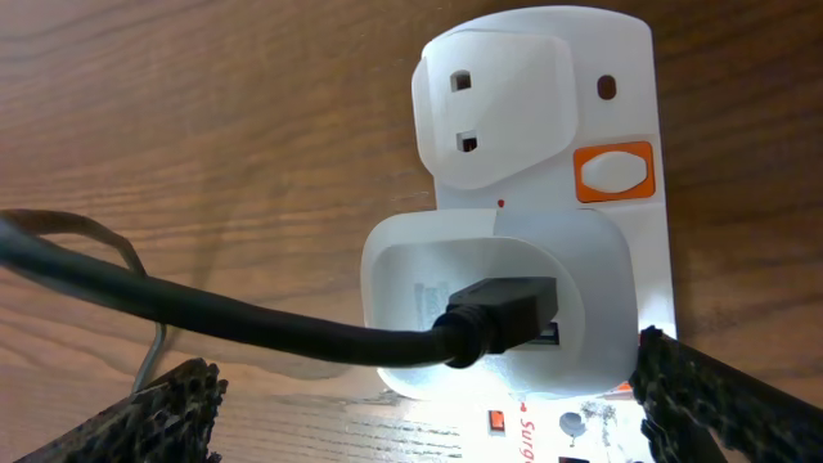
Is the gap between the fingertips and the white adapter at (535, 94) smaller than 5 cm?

nope

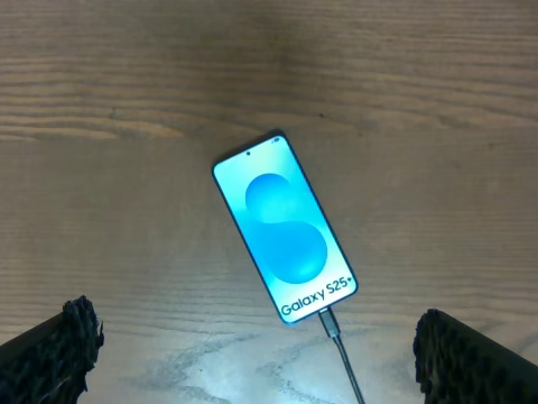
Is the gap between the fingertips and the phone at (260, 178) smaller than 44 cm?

yep

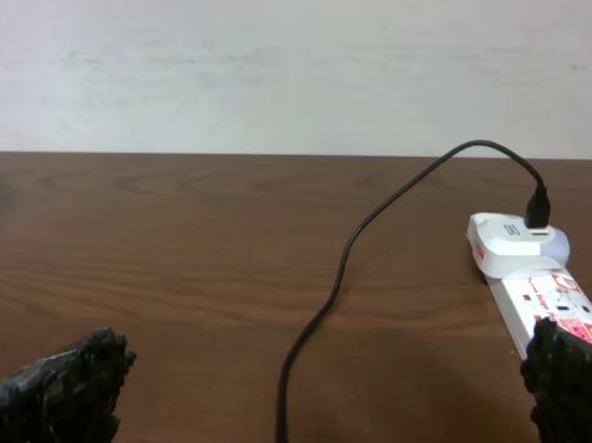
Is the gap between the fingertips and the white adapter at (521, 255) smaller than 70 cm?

yep

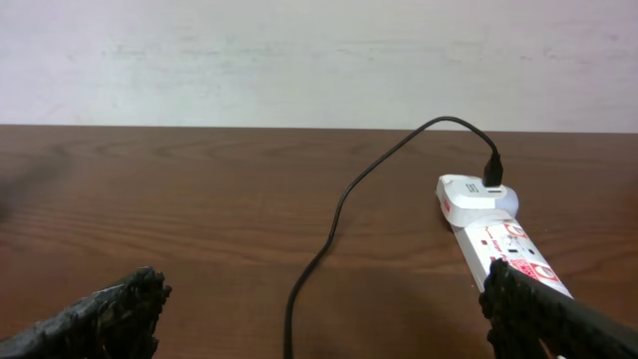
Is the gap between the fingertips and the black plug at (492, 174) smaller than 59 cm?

yep

